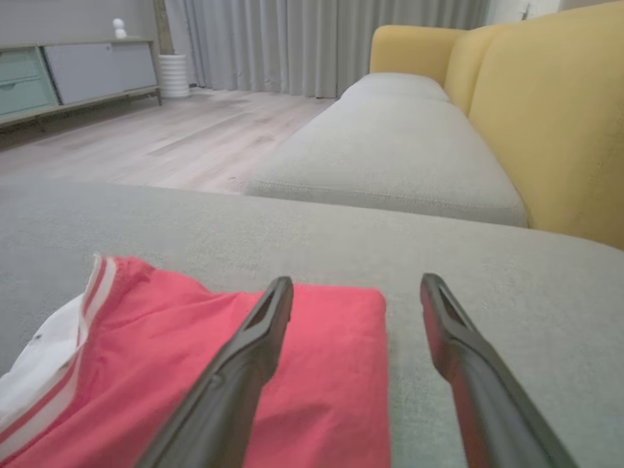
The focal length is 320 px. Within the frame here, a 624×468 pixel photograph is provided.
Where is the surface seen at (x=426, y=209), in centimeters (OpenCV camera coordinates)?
(20.6, -4.5, 56.1)

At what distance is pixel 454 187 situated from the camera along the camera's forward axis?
0.575 meters

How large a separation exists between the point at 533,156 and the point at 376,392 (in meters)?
0.672

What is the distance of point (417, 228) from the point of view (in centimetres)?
38.7

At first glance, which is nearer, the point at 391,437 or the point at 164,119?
the point at 391,437

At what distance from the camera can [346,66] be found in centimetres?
350.3

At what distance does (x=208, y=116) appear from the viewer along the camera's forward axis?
2.708 m

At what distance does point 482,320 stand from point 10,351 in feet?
1.138

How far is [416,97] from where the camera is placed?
4.525 feet

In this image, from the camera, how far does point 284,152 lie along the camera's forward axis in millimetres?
723

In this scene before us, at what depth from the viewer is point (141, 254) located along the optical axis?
325mm

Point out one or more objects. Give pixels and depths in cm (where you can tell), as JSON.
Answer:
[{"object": "red cloth", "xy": [197, 364]}, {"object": "yellow backrest", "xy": [619, 130], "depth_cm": 41.1}]

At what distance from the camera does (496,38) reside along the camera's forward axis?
1218 mm

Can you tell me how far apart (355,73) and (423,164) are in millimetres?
3269

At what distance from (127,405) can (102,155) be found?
201.5 centimetres

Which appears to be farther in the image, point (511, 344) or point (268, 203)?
point (268, 203)

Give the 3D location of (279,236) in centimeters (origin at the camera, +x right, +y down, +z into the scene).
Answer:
(-3.4, 0.4, 35.1)

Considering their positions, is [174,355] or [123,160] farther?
[123,160]
